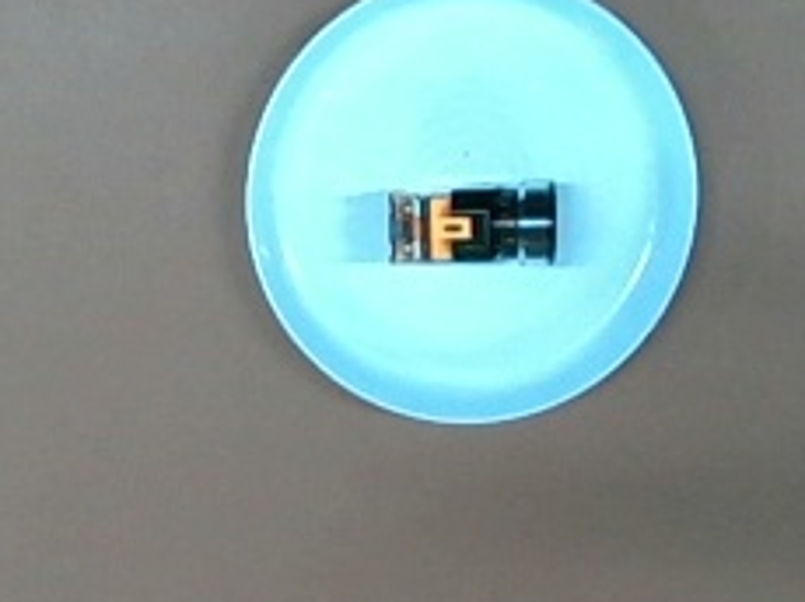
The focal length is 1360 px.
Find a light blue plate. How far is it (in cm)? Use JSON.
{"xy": [463, 78], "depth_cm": 56.3}
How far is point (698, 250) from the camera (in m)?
0.58
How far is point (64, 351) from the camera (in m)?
0.60
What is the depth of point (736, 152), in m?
0.57
